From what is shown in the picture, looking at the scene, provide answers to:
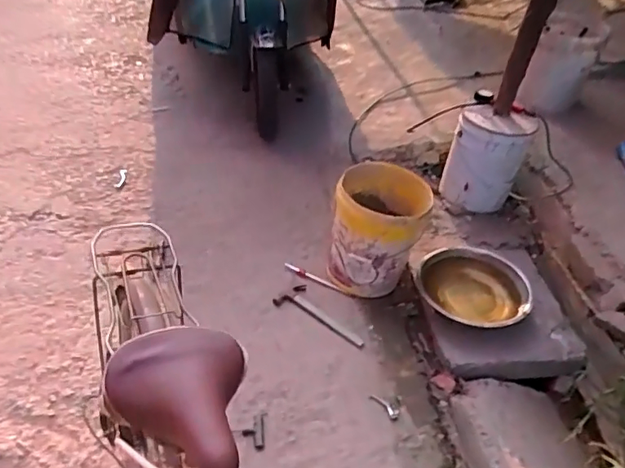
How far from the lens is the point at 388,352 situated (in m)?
1.80

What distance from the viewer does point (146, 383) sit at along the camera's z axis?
714mm

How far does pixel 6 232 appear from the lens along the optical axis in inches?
82.40

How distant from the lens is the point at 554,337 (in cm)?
188.0

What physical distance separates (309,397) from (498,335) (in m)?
0.68

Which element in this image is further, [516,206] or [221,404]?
[516,206]

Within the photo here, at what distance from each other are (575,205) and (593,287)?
1.094ft

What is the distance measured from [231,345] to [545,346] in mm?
1376

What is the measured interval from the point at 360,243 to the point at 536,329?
67.4 cm

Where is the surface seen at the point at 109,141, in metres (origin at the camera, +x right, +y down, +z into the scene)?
(-0.977, -0.445, 2.667)

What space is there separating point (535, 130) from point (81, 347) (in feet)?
6.07

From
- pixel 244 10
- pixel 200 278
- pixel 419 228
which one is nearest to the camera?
pixel 419 228

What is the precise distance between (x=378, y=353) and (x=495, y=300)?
472mm

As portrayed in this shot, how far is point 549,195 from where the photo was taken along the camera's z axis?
7.607 ft

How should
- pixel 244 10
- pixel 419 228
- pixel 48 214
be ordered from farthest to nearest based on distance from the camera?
pixel 244 10 → pixel 48 214 → pixel 419 228

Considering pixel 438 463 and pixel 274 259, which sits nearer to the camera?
pixel 438 463

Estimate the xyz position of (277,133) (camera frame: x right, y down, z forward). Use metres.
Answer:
(-0.185, -0.518, 2.902)

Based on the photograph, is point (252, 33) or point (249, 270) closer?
point (249, 270)

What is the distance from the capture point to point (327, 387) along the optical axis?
5.509ft

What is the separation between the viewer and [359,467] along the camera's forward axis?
150.5 cm

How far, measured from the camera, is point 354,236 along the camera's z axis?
6.026 feet

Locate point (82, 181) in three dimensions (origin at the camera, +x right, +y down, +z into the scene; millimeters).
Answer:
(-983, -224, 2357)

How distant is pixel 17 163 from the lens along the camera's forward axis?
2.33 metres
